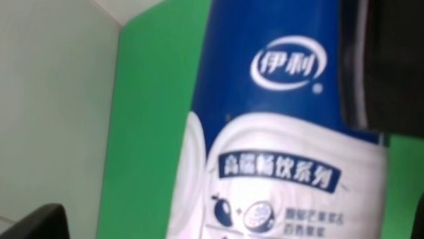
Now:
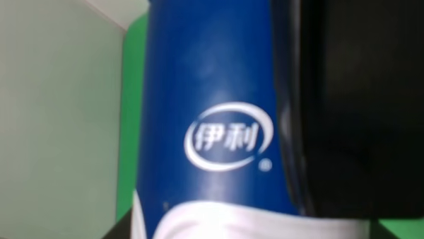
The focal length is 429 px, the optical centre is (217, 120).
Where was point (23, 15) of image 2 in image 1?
[22, 0]
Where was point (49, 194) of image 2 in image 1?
[33, 177]
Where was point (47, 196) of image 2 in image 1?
[31, 179]
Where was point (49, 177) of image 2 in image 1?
[34, 161]
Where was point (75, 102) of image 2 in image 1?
[66, 90]
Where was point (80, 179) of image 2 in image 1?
[65, 166]
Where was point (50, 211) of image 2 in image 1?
[33, 194]
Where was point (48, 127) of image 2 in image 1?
[37, 111]
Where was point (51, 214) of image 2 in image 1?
[34, 197]
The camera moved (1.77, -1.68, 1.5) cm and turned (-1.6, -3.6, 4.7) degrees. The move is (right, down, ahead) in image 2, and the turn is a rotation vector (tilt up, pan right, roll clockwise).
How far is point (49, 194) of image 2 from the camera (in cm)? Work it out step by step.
Same point in image 1: (33, 177)
Lens distortion: small
Corrected for the turn = (33, 177) rotated by (1.6, 3.6, -4.7) degrees = (69, 177)
Parallax in x = 69 − 49 = 20 px
Pixels from centre = 69 − 217 = -148 px
Depth = (focal length × move right − pixels from centre × move ahead) / parallax = (429 × 1.77 − (-148) × 1.5) / 20 = (759.33 − (-222)) / 20 = 981.33 / 20 = 49.1 cm
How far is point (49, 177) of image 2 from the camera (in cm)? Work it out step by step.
Same point in image 1: (34, 161)
Lens distortion: small
Corrected for the turn = (34, 161) rotated by (1.6, 3.6, -4.7) degrees = (69, 161)
Parallax in x = 69 − 49 = 20 px
Pixels from centre = 69 − 217 = -148 px
Depth = (focal length × move right − pixels from centre × move ahead) / parallax = (429 × 1.77 − (-148) × 1.5) / 20 = (759.33 − (-222)) / 20 = 981.33 / 20 = 49.1 cm
